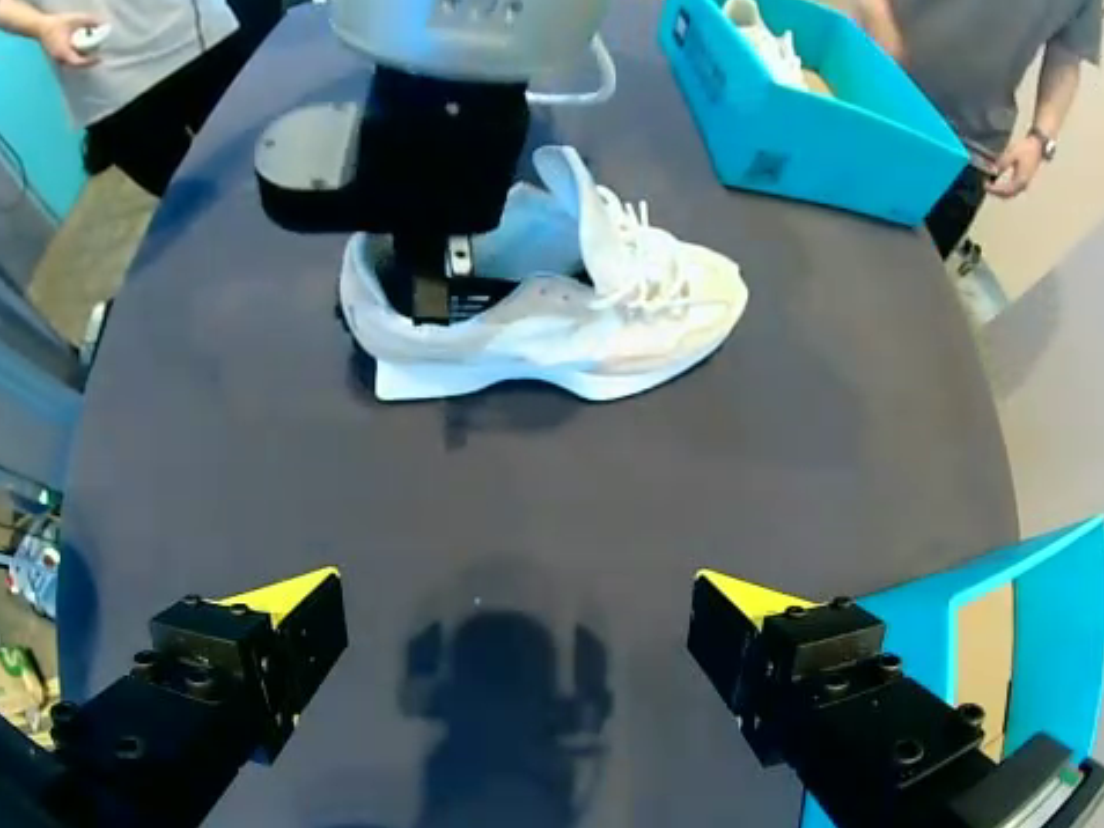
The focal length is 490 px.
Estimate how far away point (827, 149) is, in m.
0.37
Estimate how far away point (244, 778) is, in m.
0.23
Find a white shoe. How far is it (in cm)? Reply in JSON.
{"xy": [658, 306], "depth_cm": 29.1}
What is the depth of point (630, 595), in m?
0.30
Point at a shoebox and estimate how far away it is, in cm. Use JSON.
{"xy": [869, 146], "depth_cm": 35.1}
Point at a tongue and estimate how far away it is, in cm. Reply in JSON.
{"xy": [561, 167], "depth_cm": 24.4}
